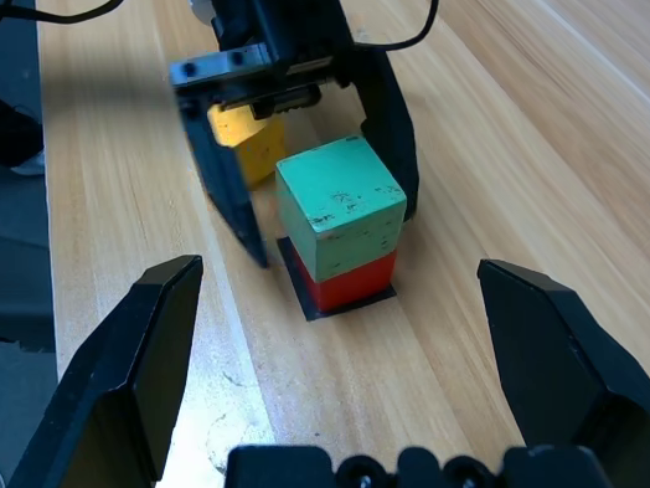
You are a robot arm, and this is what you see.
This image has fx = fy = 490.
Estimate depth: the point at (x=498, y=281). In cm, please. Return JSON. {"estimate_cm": 12.1}
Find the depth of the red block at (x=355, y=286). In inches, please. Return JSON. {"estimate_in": 9.5}
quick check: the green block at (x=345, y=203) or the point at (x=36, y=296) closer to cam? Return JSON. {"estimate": "green block at (x=345, y=203)"}
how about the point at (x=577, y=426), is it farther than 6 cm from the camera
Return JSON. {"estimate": true}
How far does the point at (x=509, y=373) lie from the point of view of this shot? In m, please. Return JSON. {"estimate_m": 0.114}
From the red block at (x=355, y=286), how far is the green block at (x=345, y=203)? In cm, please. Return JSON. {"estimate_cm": 5.5}
